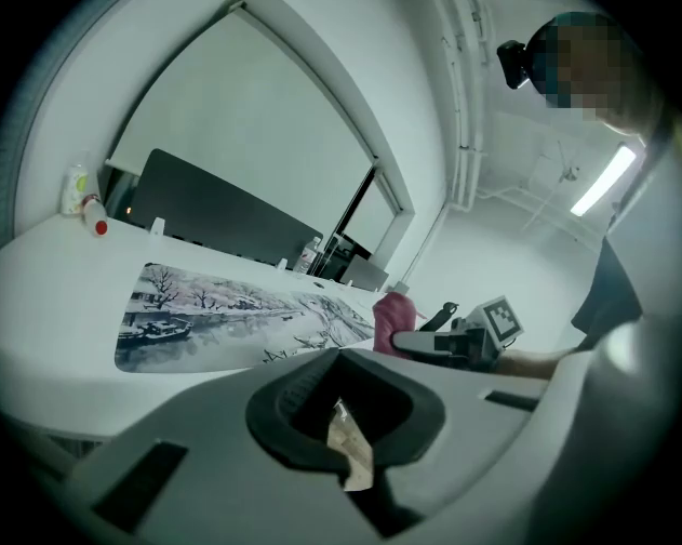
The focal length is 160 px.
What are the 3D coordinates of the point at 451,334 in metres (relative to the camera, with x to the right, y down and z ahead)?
(0.144, 0.081, 0.183)

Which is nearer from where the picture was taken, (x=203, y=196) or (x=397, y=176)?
(x=203, y=196)

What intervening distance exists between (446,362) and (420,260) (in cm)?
286.7

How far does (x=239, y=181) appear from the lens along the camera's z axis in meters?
0.610

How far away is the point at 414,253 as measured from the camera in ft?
8.233

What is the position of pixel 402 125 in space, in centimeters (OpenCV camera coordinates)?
(46.2, -109.4, 93.2)

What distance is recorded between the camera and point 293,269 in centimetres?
85.3

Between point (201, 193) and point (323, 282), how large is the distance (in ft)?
2.509

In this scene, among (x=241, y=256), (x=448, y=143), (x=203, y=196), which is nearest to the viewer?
(x=203, y=196)

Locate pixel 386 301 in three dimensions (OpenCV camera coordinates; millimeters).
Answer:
(71, 45, 249)

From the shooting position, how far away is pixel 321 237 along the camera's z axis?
2.868ft

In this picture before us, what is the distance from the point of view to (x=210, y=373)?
0.585 ft

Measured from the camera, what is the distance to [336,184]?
1.011 metres

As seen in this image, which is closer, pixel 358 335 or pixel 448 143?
pixel 358 335

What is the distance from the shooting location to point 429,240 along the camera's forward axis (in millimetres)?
2652

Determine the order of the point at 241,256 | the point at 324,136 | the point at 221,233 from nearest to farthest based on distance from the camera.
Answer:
the point at 221,233 → the point at 241,256 → the point at 324,136

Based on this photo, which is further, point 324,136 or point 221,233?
point 324,136

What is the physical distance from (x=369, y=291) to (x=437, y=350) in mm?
1431

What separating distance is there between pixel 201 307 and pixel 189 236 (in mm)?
347

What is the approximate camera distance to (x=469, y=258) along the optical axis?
7.725ft

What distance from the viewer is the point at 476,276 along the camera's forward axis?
2268mm

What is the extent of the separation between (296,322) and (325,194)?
85.0cm

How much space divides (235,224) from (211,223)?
0.286ft
